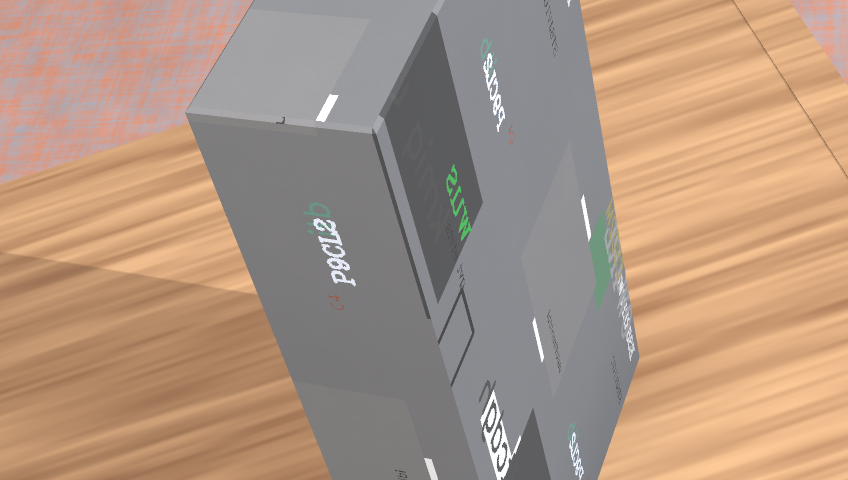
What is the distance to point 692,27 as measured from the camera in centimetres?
55.4

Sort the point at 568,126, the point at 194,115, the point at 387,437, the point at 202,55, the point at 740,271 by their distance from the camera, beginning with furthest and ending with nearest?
1. the point at 202,55
2. the point at 740,271
3. the point at 568,126
4. the point at 387,437
5. the point at 194,115

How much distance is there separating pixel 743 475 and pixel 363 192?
17.7 cm

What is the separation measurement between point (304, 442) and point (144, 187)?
12.3 centimetres

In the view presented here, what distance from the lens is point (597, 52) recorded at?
0.555 metres

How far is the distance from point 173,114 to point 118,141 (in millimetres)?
38

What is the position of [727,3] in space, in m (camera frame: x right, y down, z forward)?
(0.097, -0.076, 0.559)

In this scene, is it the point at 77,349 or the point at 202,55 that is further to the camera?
the point at 202,55

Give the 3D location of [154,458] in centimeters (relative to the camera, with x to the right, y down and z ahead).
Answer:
(-7.4, 6.0, 47.7)

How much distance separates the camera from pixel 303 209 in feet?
1.014

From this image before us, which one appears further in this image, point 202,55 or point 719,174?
point 202,55

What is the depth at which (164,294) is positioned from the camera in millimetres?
519

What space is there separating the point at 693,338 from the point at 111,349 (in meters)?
0.168

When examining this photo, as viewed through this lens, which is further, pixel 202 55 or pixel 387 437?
pixel 202 55

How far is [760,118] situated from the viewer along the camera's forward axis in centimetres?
52.1

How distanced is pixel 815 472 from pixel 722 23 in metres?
0.174

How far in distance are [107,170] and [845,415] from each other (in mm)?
250

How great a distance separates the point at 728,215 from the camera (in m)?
0.497

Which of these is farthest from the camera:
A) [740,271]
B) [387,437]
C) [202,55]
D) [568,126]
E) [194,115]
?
[202,55]

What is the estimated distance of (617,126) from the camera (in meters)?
0.530

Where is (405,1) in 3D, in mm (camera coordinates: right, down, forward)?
(-3, -42, 308)

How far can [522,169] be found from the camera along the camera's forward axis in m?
0.358

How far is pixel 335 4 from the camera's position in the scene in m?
0.311
